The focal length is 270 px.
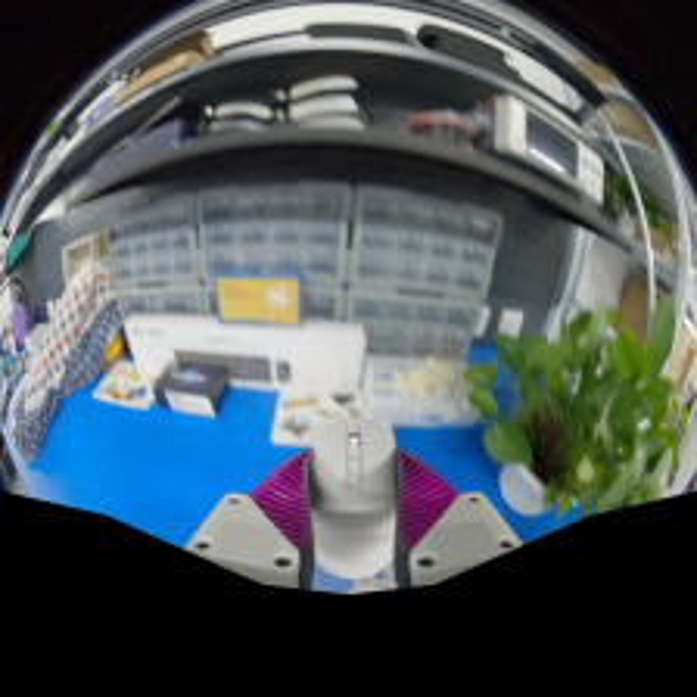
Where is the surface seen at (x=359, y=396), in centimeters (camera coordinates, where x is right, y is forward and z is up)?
(2.0, 53.0, -9.6)

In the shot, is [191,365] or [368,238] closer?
[368,238]

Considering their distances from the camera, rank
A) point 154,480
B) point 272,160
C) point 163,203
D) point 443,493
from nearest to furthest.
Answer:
point 443,493 < point 154,480 < point 163,203 < point 272,160

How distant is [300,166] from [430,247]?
0.34m

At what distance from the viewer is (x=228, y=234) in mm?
428

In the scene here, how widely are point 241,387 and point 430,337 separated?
0.41m

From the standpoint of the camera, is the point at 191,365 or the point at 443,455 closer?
the point at 443,455

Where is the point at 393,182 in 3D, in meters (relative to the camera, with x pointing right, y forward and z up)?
(0.098, 0.513, 0.363)

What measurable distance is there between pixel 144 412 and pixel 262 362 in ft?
0.92

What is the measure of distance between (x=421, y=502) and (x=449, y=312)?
1.582 ft

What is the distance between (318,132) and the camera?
240 mm

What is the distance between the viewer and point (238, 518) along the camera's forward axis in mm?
77

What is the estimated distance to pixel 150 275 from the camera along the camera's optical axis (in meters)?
0.46

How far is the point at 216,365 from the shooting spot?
19.33 inches

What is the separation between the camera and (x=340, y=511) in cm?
11.4

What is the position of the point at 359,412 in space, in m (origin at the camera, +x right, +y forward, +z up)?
(0.019, 0.497, -0.120)

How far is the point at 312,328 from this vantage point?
0.47 metres

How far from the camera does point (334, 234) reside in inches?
17.15

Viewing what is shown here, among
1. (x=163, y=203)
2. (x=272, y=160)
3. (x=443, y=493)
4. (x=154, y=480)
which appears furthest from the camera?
(x=272, y=160)

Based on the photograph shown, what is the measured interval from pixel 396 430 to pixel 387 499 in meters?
0.36

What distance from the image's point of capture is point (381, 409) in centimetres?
45.3

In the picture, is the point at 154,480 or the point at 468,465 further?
the point at 468,465

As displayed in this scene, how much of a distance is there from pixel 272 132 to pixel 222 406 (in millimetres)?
463
